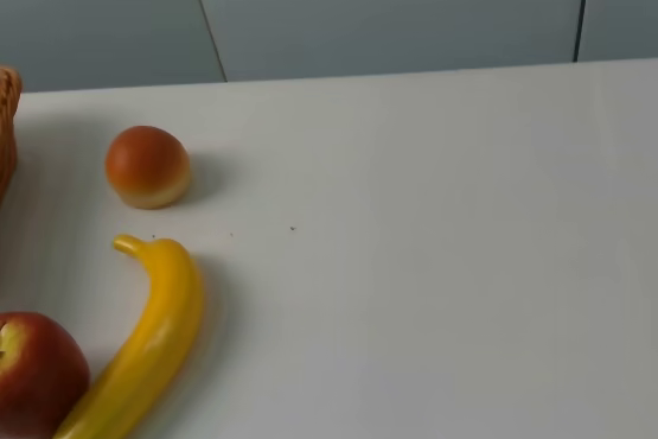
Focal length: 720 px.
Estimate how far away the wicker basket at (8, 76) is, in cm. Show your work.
True span ≈ 8.7 cm
Edge pixels: (11, 69), (11, 176)
Span in the image = 176 − 69 = 107 px
Depth = focal length × true span / span in the image = 720 × 8.7 / 107 = 58.5 cm
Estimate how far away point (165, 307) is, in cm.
49.2
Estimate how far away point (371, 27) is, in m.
0.742
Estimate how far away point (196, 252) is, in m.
0.560
